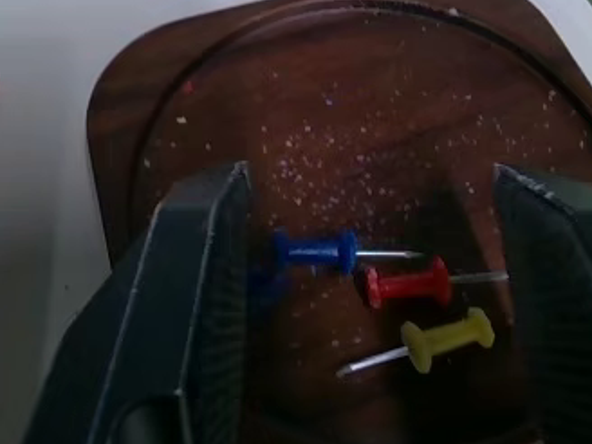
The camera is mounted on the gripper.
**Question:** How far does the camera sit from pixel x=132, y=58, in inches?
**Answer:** Approx. 5.2 in.

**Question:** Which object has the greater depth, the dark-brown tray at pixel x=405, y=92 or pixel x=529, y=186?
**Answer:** The dark-brown tray at pixel x=405, y=92.

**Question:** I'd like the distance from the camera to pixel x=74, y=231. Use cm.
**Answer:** Approx. 12.4 cm.

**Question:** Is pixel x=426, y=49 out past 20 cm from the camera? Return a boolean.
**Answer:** False

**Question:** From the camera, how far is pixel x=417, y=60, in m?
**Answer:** Approx. 0.135 m.

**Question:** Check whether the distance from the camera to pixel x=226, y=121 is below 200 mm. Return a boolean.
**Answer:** True

